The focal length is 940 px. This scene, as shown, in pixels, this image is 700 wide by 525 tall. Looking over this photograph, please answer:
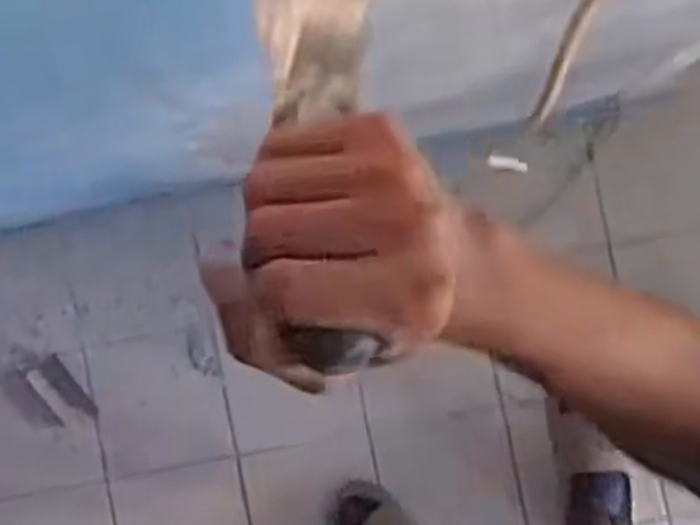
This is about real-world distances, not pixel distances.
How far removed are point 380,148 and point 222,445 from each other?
49.70 inches

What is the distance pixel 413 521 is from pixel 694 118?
2.479ft

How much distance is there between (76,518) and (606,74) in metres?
1.076

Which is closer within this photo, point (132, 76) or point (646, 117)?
point (132, 76)

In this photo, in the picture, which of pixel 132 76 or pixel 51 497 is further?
pixel 51 497

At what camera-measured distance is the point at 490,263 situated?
363 mm

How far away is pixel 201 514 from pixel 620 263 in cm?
76.6

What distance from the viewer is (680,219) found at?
4.800 feet

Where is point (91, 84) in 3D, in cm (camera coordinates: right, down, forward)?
(-23.3, -16.0, 84.0)

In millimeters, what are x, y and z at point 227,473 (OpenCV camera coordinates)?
(-197, 338, 1501)

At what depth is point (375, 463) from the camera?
150.7cm

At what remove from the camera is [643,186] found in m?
1.459

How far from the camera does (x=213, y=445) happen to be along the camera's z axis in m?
1.504

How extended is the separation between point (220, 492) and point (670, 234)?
2.654 feet

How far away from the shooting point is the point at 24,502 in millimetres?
1501

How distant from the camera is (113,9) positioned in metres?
0.802

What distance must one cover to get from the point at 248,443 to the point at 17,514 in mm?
393

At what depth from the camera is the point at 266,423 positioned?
150.2cm

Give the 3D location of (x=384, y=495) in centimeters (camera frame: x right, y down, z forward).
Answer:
(5.3, 37.0, 150.2)

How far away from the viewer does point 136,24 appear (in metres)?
0.811
